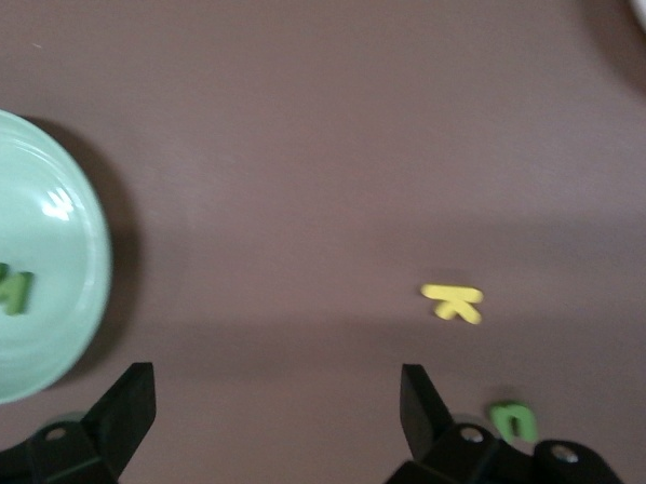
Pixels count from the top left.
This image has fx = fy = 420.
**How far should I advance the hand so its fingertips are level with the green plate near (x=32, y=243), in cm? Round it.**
I'd say 13 centimeters.

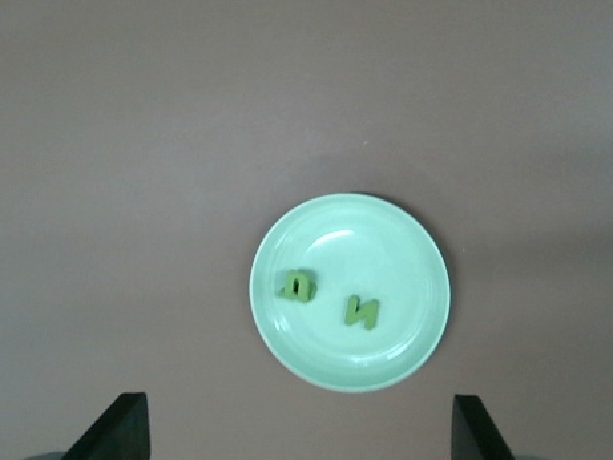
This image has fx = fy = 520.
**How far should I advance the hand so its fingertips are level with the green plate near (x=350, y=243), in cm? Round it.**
I'd say 36 centimeters.

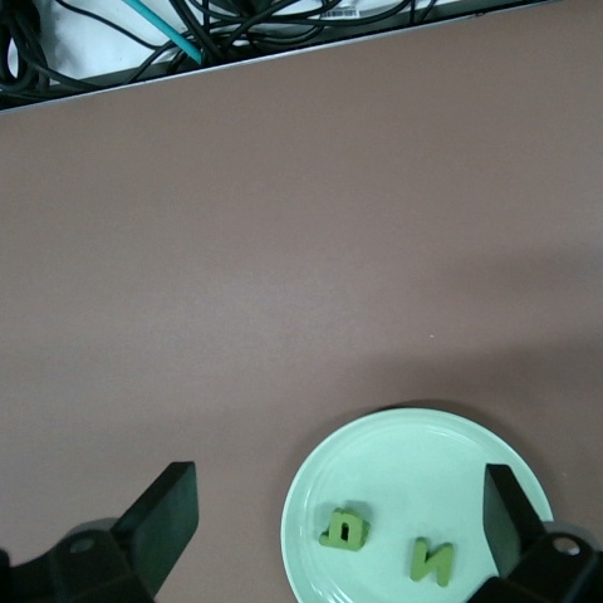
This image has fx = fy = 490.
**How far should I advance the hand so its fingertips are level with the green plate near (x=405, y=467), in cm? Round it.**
I'd say 20 centimeters.

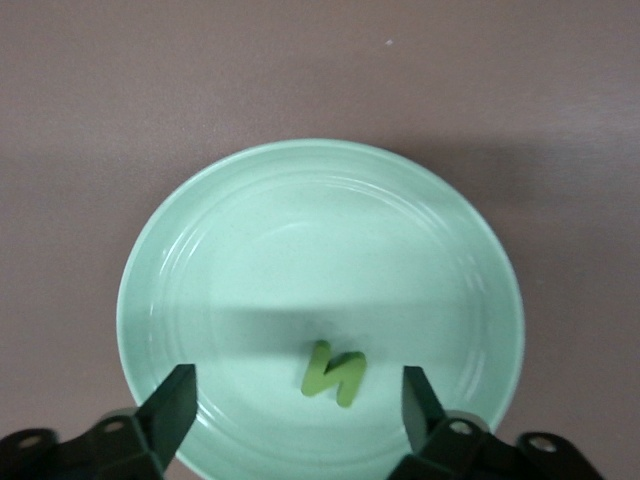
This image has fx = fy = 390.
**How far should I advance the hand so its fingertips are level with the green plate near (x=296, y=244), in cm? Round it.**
I'd say 4 centimeters.

